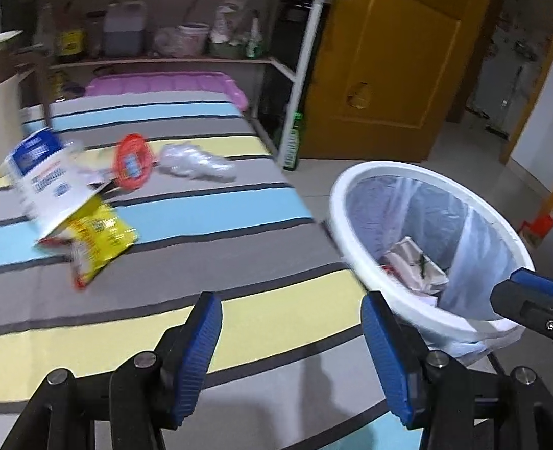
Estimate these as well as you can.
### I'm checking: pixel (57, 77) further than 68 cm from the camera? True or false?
true

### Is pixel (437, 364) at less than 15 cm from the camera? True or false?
true

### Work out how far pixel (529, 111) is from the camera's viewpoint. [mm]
1741 mm

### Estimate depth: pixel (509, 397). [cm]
5.5 cm

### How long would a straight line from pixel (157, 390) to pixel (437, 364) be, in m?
0.074 m

